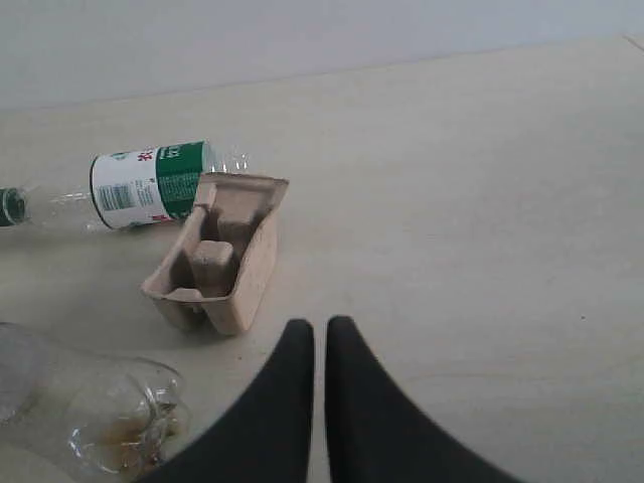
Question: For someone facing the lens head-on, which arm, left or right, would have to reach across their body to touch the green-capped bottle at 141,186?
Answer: Left

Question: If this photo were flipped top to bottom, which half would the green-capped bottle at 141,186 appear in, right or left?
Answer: Left

